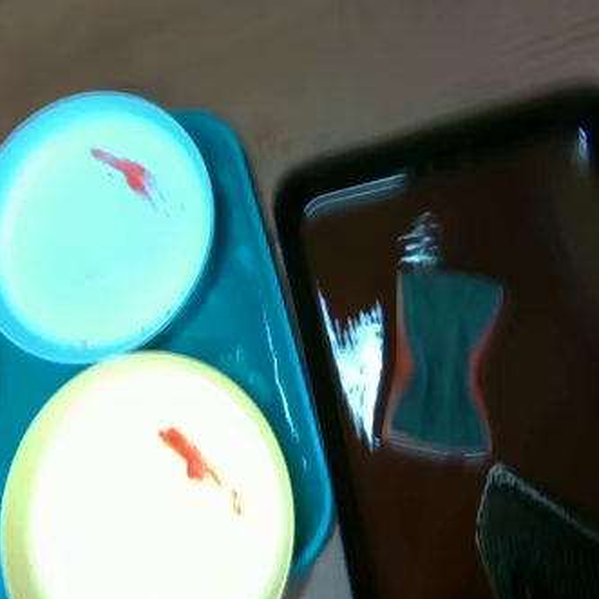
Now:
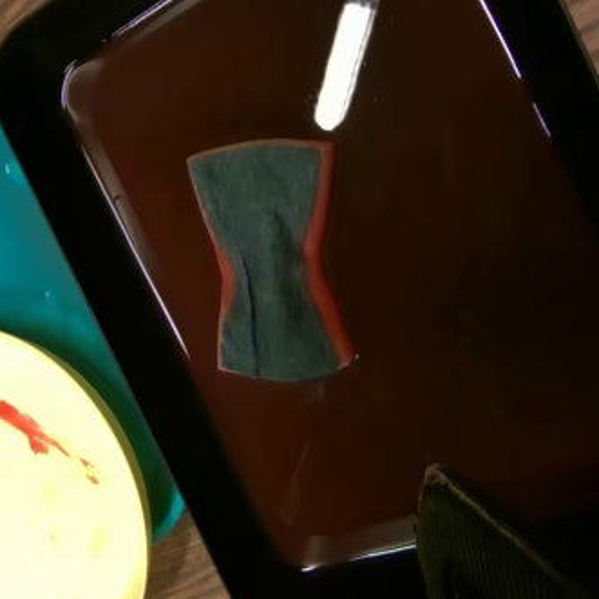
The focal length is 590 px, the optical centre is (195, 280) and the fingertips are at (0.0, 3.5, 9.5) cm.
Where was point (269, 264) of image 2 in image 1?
[451, 358]
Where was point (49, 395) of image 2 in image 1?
[222, 429]
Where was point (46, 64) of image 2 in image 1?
[307, 189]
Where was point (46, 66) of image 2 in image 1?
[308, 190]
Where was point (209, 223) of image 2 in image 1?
[402, 321]
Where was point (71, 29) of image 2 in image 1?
[336, 172]
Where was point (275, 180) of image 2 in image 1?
[468, 301]
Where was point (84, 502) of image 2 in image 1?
[223, 529]
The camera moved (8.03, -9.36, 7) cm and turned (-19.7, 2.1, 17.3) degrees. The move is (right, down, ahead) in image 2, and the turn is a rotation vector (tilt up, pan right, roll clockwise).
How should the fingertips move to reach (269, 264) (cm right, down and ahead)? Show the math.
Match in image 1: (451, 358)
Lens distortion: small
With the camera's turn undone = (451, 358) rotated by (19.7, -2.1, -17.3) degrees = (415, 77)
Parallax in y = 77 - 264 = -187 px
Pixels from centre = 77 - 280 = -203 px
Depth = (focal length * move down - pixels from centre * move ahead) / parallax = (590 * (-9.36) - (-203) * 7) / (-187) = (-5522.4 - (-1421)) / (-187) = -4101.4 / (-187) = 21.9 cm
Right of the camera = (x - centre x) * depth / focal length = (269 - 195) * 21.9 / 590 = 2.7 cm
Down from the camera = (y - centre y) * depth / focal length = (264 - 280) * 21.9 / 590 = -0.6 cm
Offset = (right, down, depth) - fingertips = (2.7, -0.6, 21.9) - (0.0, 3.5, 9.5) = (2.7, -4.1, 12.4) cm
Between the fingers? no
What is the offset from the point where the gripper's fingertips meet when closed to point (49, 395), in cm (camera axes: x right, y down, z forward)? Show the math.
Match in image 1: (222, 429)
Lens distortion: small
With the camera's turn undone = (222, 429) rotated by (19.7, -2.1, -17.3) degrees = (212, 215)
Parallax in y = 215 - 395 = -180 px
Pixels from centre = 215 - 280 = -65 px
Depth = (focal length * move down - pixels from centre * move ahead) / parallax = (590 * (-9.36) - (-65) * 7) / (-180) = (-5522.4 - (-455)) / (-180) = -5067.4 / (-180) = 28.2 cm
Right of the camera = (x - centre x) * depth / focal length = (49 - 195) * 28.2 / 590 = -7.0 cm
Down from the camera = (y - centre y) * depth / focal length = (395 - 280) * 28.2 / 590 = 5.5 cm
Offset = (right, down, depth) - fingertips = (-7.0, 5.5, 28.2) - (0.0, 3.5, 9.5) = (-7.0, 2.0, 18.7) cm
Between the fingers? no
